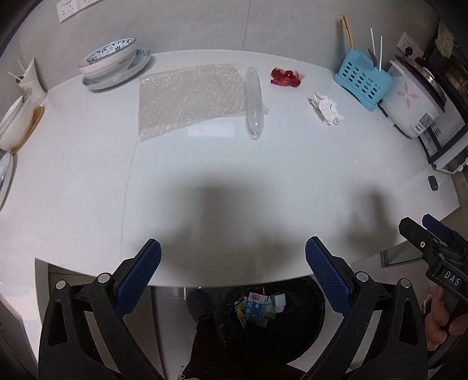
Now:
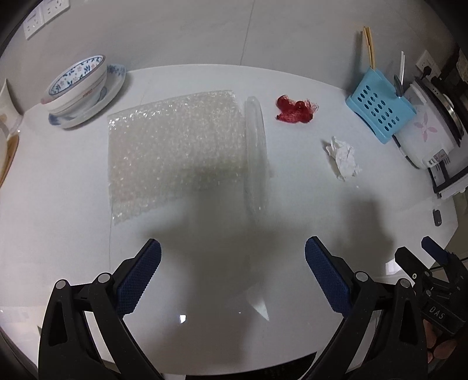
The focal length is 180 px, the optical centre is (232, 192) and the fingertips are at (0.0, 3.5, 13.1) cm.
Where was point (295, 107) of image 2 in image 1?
[285, 75]
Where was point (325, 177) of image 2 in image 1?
[312, 122]
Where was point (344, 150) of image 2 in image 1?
[326, 102]
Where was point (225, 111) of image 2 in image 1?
[230, 76]
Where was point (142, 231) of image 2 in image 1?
[162, 152]
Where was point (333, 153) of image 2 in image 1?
[317, 104]
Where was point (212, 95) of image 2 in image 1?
[221, 66]
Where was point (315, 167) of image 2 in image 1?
[304, 115]
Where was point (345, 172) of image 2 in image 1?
[328, 116]
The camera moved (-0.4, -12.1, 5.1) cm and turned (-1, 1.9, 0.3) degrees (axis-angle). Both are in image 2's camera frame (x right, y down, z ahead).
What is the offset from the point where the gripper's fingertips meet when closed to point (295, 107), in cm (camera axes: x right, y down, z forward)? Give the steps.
Match in image 1: (285, 75)
Lens distortion: too large to triangulate
Estimated depth: about 27.8 cm
Right of the camera: about 11.1 cm
Down from the camera: about -14.9 cm
Offset = (right, down, depth) - fingertips = (11.1, -14.9, 27.8) - (0.0, 3.5, 13.1) = (11.1, -18.4, 14.7) cm
Between the fingers? no
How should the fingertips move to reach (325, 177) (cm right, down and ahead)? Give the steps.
Match in image 1: (312, 122)
Lens distortion: too large to triangulate
Estimated depth: about 25.5 cm
Right of the camera: about 14.6 cm
Down from the camera: about -2.4 cm
Offset = (right, down, depth) - fingertips = (14.6, -2.4, 25.5) - (0.0, 3.5, 13.1) = (14.6, -5.9, 12.4) cm
Between the fingers? no
